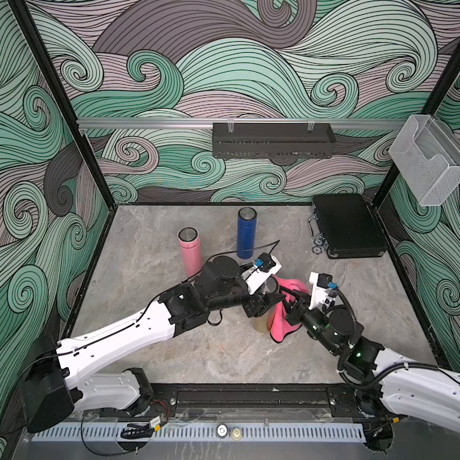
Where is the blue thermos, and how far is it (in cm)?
(246, 216), 90.1 cm
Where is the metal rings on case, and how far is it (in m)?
(315, 229), 1.146 m
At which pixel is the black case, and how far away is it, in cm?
(337, 215), 115.3 cm
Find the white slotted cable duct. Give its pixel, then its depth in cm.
(303, 433), 70.6 cm
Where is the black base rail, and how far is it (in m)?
(173, 400), 0.744 m
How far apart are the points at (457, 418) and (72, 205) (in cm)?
116.2
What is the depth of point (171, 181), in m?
1.24
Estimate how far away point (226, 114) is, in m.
0.97
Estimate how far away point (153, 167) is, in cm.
113.9
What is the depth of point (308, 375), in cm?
79.6
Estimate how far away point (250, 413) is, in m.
0.73
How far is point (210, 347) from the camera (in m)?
0.84
